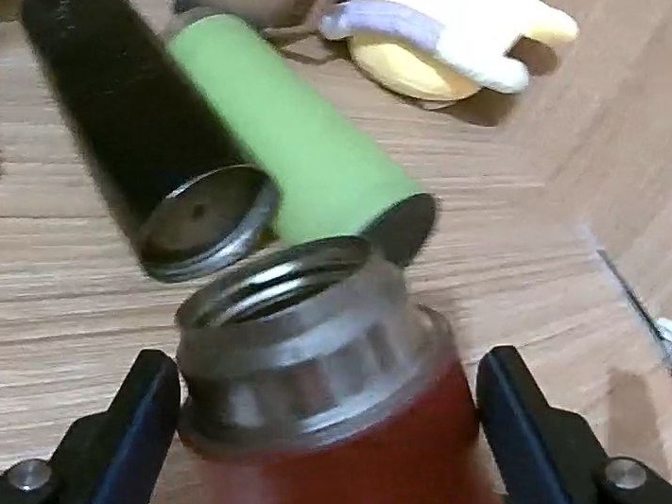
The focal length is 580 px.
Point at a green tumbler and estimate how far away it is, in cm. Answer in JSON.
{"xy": [339, 183], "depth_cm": 24.0}
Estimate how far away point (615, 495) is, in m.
0.07
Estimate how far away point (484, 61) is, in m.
0.40
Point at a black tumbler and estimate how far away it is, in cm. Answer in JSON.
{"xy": [192, 204], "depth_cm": 21.9}
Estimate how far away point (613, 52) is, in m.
0.42
